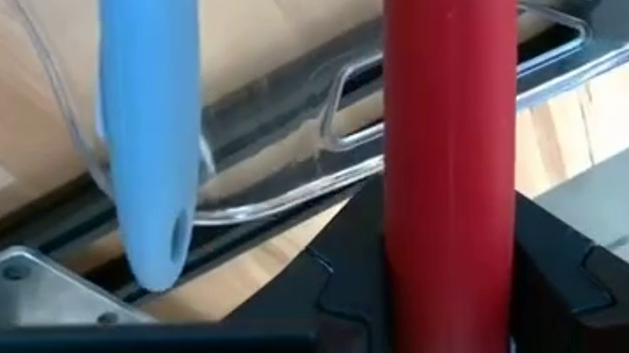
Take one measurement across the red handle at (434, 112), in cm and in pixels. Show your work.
Real span ≈ 1.6 cm
Endpoints: (385, 112), (515, 112)
Span in pixels = 515 − 385 = 130 px
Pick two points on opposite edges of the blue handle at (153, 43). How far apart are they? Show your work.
Real span ≈ 1.7 cm
Endpoints: (100, 44), (198, 43)
Span in pixels = √((198 − 100)² + (44 − 43)²) = 98 px
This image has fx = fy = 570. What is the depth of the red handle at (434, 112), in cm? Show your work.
Depth = focal length × real span ÷ span in pixels = 570 × 1.6 ÷ 130 = 7.0 cm
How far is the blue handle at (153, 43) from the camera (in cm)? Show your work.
Depth = focal length × real span ÷ span in pixels = 570 × 1.7 ÷ 98 = 9.9 cm
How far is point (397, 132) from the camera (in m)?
0.071
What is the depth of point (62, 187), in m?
0.244
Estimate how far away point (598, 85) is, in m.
0.315
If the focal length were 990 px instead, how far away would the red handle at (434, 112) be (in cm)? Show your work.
Depth = focal length × real span ÷ span in pixels = 990 × 1.6 ÷ 130 = 12.2 cm
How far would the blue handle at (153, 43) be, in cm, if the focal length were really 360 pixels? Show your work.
Depth = focal length × real span ÷ span in pixels = 360 × 1.7 ÷ 98 = 6.2 cm
